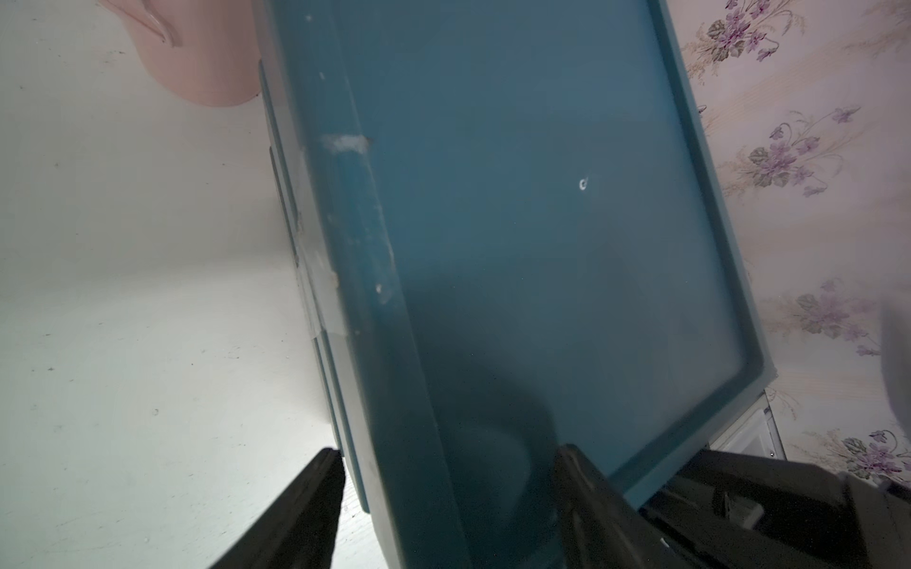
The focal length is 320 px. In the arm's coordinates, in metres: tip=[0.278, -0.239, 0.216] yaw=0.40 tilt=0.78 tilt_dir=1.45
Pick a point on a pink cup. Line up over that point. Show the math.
Pink cup: pixel (197, 53)
Spot straight below the gripper: (450, 461)
Offset right in the image ~ -0.119 m
Offset up in the image ~ 0.217 m
Image right, in the arm's axes = (cos(yaw), sin(yaw)) = (cos(0.40), sin(0.40)) = (0.921, 0.389)
Image up, in the arm's axes = (-sin(yaw), cos(yaw)) = (-0.389, 0.921)
Move = offset right * image right + offset up * image up = -0.119 * (0.921, 0.389) + 0.217 * (-0.389, 0.921) = (-0.194, 0.154) m
Target = tip + move = (0.278, -0.239) + (-0.194, 0.154) = (0.084, -0.085) m
Distance to move = sqrt((-0.194)**2 + 0.154**2) = 0.248 m
Lined up before moving (within 0.02 m)? 0.248 >= 0.02, so no
